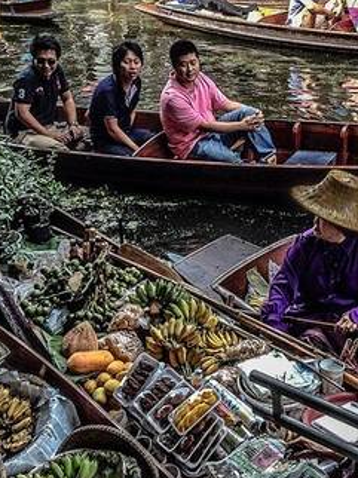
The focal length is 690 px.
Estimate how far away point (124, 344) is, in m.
4.672
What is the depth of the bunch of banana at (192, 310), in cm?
484.8
